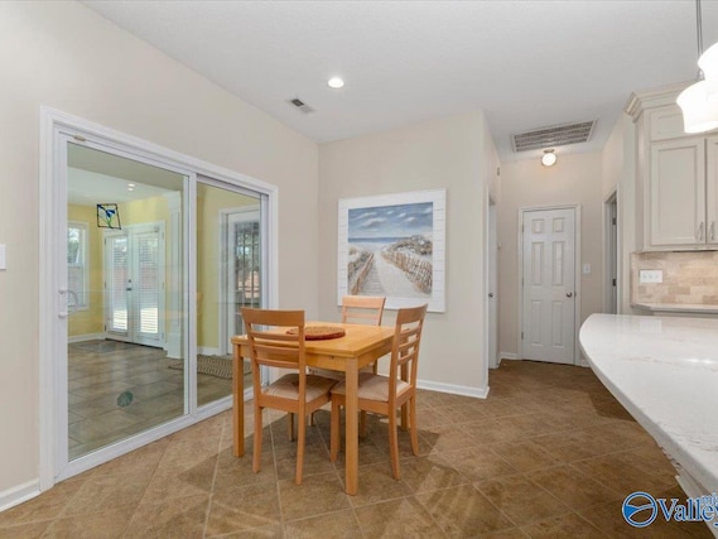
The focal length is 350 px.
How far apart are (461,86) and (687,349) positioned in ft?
8.51

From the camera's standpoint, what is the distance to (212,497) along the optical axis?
1.85 m

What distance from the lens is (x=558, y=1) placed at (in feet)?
6.82

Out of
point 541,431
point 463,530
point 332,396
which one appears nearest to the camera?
point 463,530

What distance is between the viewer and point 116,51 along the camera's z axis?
87.4 inches

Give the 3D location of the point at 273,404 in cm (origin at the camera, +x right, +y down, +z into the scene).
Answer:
(-52, 81, 211)

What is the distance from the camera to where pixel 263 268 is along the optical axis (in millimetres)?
3583

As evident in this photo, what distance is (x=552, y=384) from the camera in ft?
12.6

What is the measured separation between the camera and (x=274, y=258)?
3.61m

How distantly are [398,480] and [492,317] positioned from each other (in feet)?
9.53

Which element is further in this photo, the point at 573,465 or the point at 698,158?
the point at 698,158

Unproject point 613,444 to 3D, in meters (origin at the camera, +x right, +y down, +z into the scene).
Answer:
(1.75, 1.21, 2.49)

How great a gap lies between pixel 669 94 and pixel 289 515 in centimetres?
413

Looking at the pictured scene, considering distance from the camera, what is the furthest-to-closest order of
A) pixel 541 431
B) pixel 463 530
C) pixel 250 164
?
1. pixel 250 164
2. pixel 541 431
3. pixel 463 530

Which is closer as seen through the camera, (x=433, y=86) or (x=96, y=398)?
(x=96, y=398)

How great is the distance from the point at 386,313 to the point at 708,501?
3.25 metres

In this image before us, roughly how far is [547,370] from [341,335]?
329 cm

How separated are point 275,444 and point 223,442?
37 centimetres

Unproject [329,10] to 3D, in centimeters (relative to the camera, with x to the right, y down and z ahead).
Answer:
(-18, -155, 212)

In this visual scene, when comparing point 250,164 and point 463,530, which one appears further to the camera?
point 250,164

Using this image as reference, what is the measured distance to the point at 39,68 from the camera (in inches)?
73.4

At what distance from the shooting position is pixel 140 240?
101 inches

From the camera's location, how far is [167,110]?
8.33 feet
